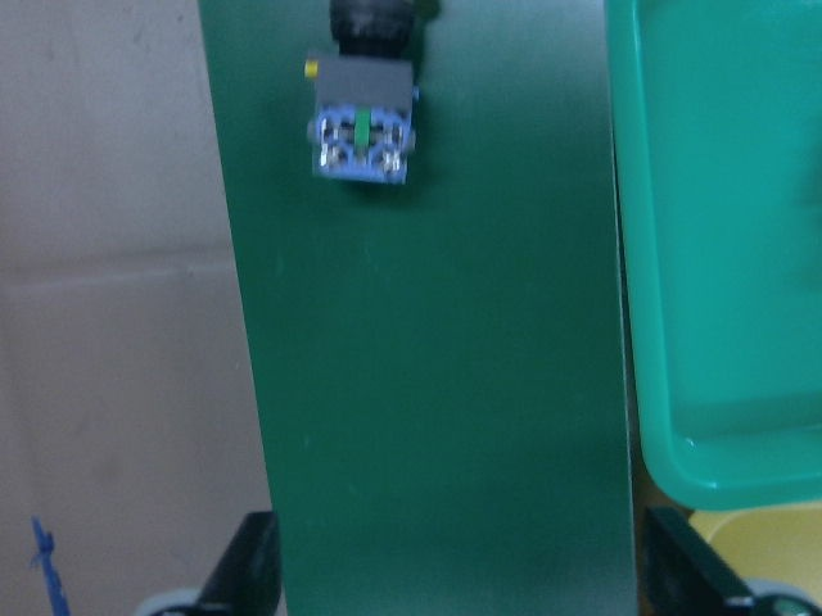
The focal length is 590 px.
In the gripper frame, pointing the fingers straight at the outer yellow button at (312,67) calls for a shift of 5 cm to the left and 14 cm up.
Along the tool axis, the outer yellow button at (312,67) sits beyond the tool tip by 6 cm.
